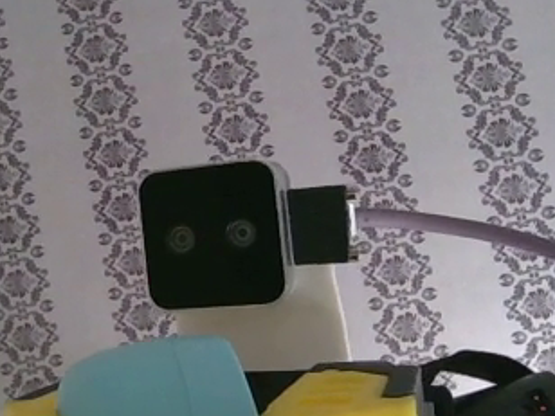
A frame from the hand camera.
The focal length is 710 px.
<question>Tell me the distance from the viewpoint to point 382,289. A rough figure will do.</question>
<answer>76 centimetres.</answer>
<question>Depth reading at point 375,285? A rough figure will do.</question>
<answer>76 centimetres.</answer>
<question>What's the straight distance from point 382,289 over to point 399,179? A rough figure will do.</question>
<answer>12 centimetres.</answer>
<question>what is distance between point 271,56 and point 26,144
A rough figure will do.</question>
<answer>29 centimetres.</answer>
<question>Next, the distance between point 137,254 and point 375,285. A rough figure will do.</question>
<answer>25 centimetres.</answer>
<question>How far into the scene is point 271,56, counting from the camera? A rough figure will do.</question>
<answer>77 centimetres.</answer>
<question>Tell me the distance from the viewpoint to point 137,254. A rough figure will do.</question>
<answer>75 centimetres.</answer>
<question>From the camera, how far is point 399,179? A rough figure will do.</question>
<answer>77 centimetres.</answer>
